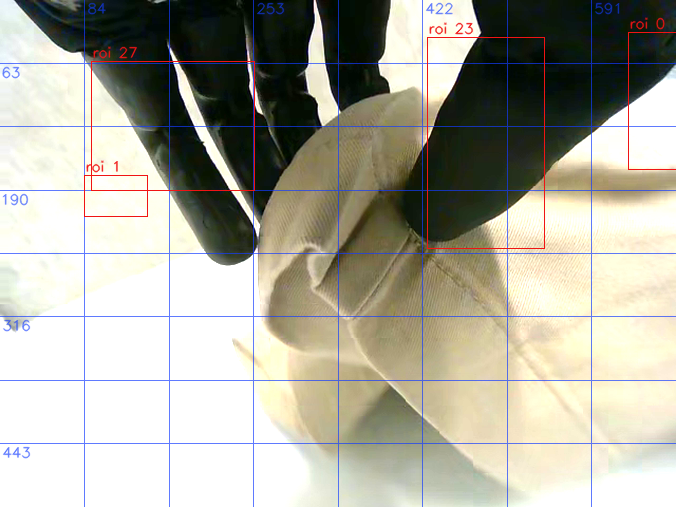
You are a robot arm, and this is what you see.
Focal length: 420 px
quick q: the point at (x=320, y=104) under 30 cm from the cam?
No
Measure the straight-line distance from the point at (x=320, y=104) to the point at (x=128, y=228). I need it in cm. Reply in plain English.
That's roughly 37.2 cm.
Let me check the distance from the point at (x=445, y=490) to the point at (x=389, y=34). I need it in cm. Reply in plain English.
It comes to 68.7 cm.
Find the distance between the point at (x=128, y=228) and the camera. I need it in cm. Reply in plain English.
The camera is 65.9 cm from the point at (x=128, y=228).
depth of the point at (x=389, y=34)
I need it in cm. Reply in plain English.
It's 68.8 cm away.
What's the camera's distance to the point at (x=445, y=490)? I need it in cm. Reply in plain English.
The camera is 20.8 cm from the point at (x=445, y=490).
